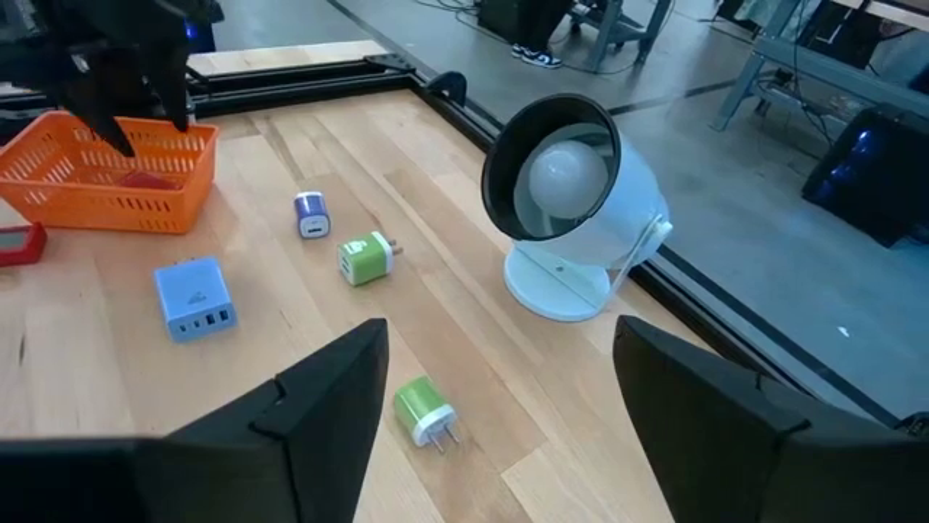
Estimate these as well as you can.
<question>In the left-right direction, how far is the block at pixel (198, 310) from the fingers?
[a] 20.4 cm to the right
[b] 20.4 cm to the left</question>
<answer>b</answer>
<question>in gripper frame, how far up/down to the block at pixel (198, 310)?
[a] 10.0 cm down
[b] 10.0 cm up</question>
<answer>a</answer>
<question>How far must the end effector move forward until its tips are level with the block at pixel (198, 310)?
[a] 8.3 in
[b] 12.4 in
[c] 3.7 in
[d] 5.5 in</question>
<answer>a</answer>
